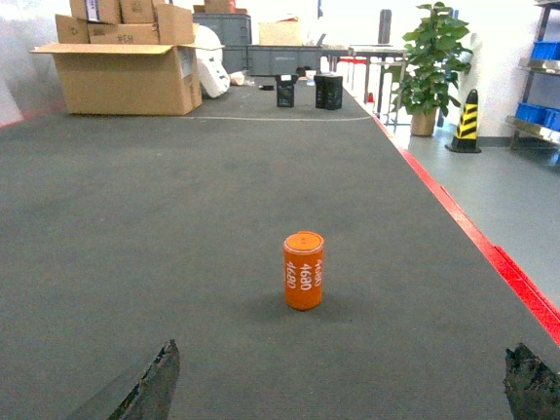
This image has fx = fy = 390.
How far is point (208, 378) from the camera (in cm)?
36.2
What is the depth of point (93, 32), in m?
1.437
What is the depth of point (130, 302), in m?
0.465
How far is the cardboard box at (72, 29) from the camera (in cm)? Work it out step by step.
Physical size ~ 11.4 cm
Edges: (56, 29), (87, 29)
Apparent size = 87 - 56 = 31 px
Depth = focal length * physical size / apparent size = 390 * 11.4 / 31 = 143.4 cm
